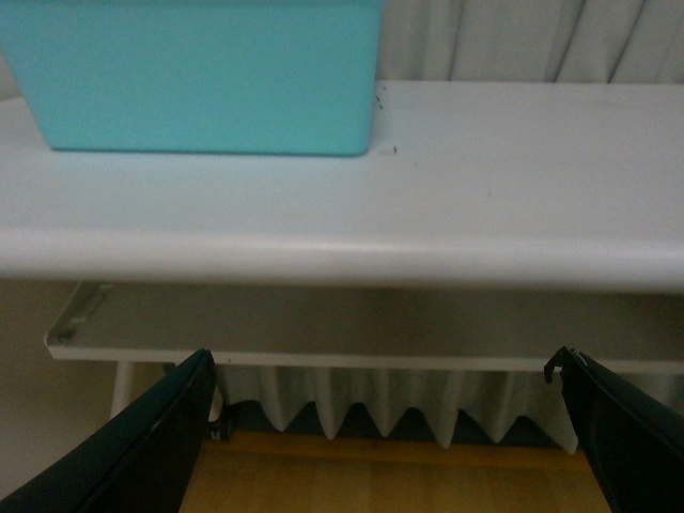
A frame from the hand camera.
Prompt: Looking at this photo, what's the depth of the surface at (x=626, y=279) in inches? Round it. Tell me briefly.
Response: Its depth is about 9 inches.

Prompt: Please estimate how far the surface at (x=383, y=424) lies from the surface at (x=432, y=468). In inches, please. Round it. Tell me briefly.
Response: Around 5 inches.

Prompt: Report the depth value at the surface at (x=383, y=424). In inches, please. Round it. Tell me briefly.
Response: About 35 inches.

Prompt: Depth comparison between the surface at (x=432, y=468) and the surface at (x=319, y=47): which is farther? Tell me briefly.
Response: The surface at (x=432, y=468) is the more distant one.

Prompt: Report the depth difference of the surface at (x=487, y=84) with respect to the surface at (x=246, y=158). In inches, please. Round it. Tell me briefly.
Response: That's about 10 inches.

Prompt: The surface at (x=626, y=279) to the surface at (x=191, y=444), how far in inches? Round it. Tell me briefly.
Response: roughly 9 inches

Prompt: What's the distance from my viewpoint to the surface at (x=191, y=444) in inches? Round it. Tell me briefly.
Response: Around 3 inches.

